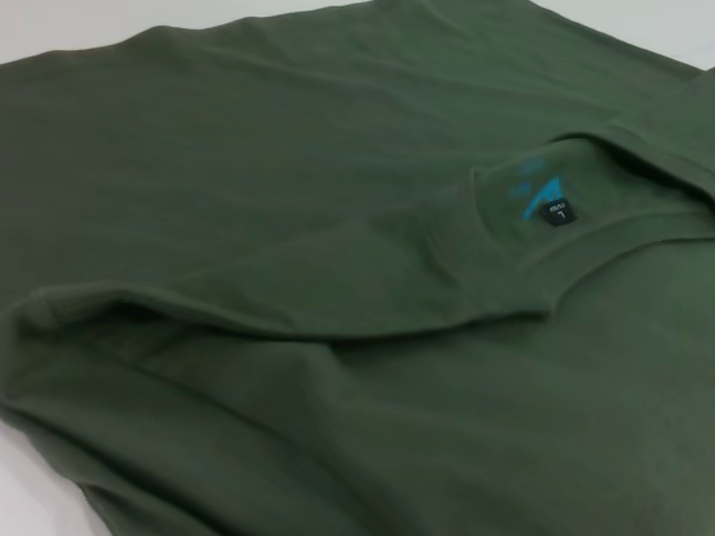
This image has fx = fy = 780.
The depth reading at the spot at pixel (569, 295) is 13 inches.
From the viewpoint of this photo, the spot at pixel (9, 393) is 10 inches away.
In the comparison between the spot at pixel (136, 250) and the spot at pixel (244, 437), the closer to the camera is the spot at pixel (244, 437).
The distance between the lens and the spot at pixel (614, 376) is 12 inches.
